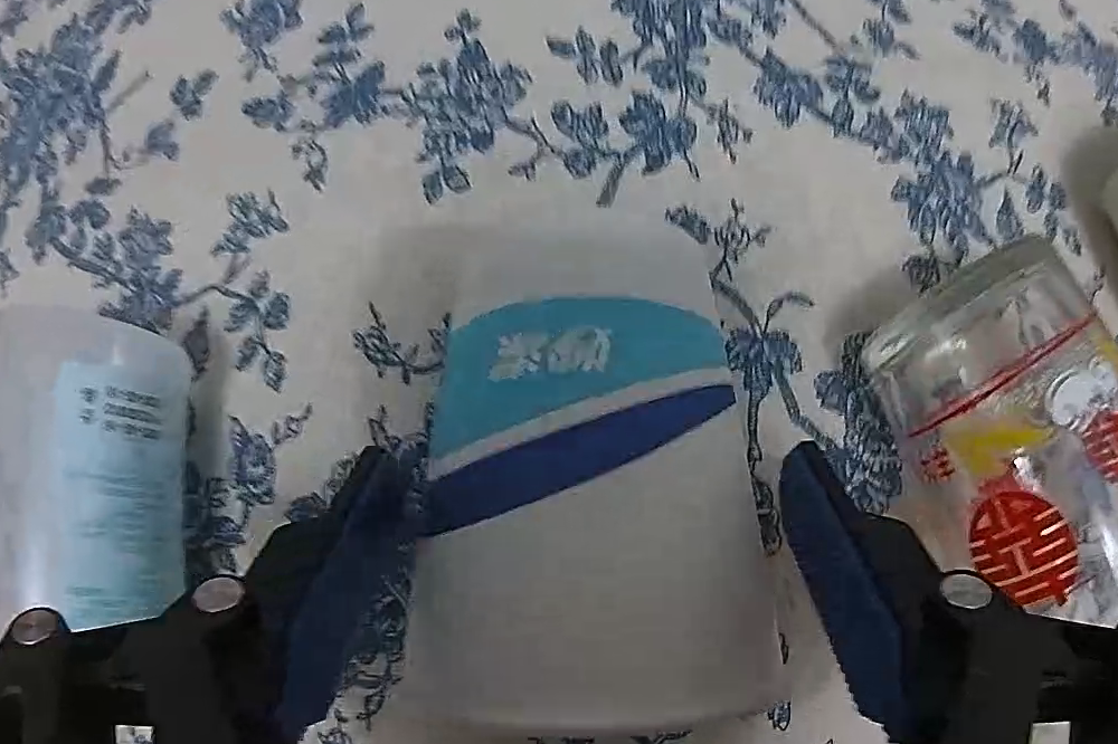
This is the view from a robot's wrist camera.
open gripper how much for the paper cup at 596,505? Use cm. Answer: 5 cm.
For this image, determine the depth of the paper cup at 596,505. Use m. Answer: 0.09 m.
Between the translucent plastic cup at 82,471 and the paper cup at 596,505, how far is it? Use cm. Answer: 10 cm.
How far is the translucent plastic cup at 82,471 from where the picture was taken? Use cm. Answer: 10 cm.
